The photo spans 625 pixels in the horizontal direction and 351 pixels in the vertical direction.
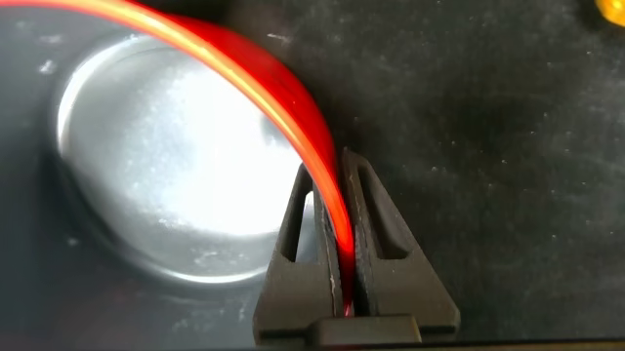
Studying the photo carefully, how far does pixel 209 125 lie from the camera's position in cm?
12.8

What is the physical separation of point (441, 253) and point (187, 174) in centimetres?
12.6

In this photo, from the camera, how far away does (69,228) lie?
14.5 cm

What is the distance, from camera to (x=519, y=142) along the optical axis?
0.131m

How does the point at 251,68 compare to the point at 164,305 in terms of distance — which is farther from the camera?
the point at 164,305

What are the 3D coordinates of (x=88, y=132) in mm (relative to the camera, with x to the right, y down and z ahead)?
(-93, -18, 134)

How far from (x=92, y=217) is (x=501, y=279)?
203 millimetres

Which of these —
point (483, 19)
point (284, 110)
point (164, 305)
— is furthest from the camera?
point (164, 305)

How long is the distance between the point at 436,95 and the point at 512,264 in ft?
0.312

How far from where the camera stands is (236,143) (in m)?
0.130

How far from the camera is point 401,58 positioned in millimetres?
121

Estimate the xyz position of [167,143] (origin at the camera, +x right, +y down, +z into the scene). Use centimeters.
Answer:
(-5.9, -1.3, 13.3)

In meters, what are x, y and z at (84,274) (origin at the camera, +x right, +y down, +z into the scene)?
(-0.103, 0.046, 0.145)

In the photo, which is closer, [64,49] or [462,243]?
[64,49]

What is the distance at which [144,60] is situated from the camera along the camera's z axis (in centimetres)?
12.0

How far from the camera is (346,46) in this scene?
0.398 ft

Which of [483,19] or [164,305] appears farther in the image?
[164,305]

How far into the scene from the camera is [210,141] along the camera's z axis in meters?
0.131

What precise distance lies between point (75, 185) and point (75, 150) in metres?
0.017

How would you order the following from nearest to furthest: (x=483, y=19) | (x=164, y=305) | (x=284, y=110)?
(x=284, y=110) < (x=483, y=19) < (x=164, y=305)

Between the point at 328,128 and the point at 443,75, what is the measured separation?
0.162 ft

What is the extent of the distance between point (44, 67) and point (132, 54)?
34 millimetres

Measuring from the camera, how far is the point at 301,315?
6.6cm
